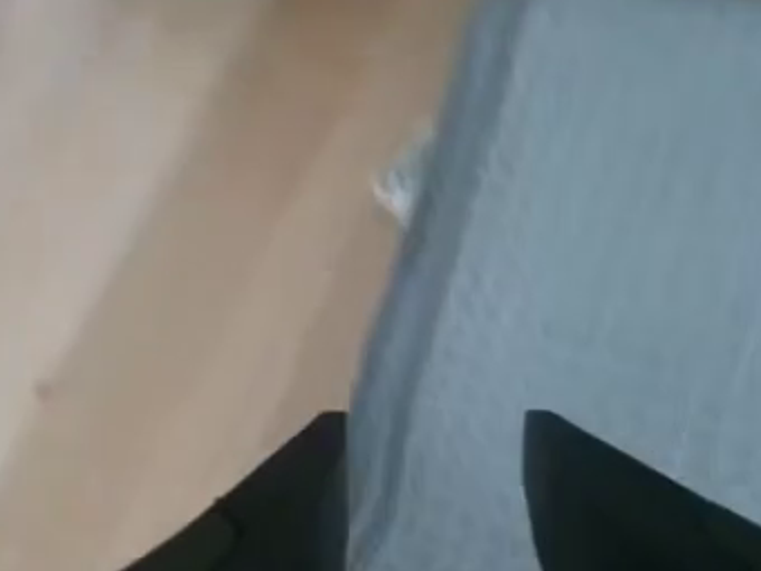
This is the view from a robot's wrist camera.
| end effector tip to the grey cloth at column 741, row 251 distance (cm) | 9.9 |
